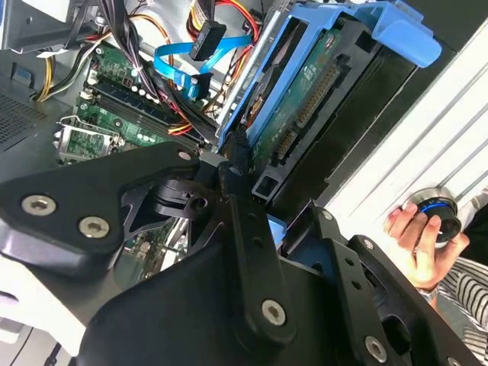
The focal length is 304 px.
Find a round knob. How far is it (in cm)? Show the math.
Position in the image: (436, 208)
Opposite edges: (423, 188), (455, 237)
Size in pixels = sqrt((455 - 423)^2 + (237 - 188)^2) = 59 px
Physical size: about 7.6 cm
Distance from the camera = focal length * physical size / size in pixels = 304 * 7.6 / 59 = 39.2 cm
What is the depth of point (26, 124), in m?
0.31
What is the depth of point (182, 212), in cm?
10.6
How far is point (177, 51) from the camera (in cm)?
23.5
